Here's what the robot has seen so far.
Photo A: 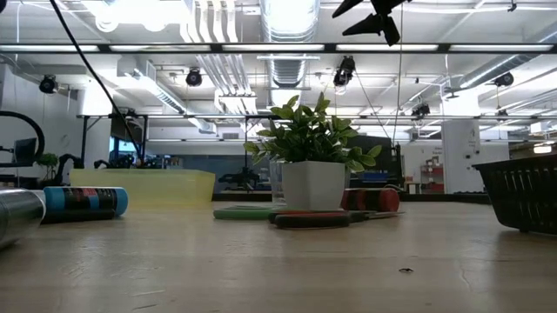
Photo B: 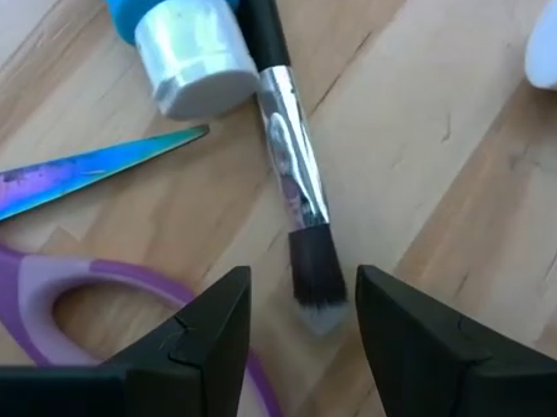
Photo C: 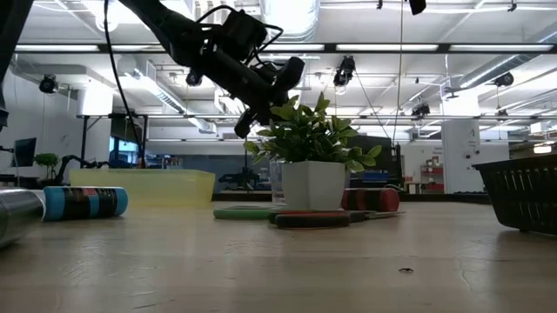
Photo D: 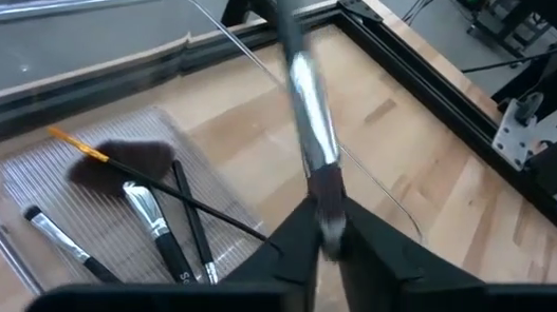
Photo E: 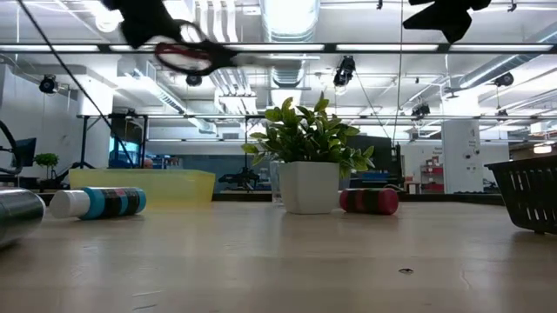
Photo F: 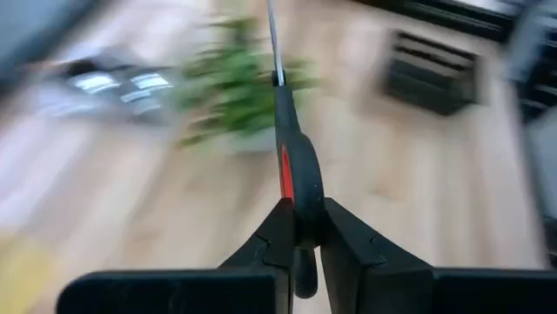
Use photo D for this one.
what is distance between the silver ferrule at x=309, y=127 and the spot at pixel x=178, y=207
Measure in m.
0.168 metres.
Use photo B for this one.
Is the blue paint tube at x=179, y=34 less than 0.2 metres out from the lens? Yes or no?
Yes.
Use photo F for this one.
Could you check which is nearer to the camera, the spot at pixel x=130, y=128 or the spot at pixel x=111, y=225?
The spot at pixel x=111, y=225.
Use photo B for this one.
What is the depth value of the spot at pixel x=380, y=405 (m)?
0.117 metres.
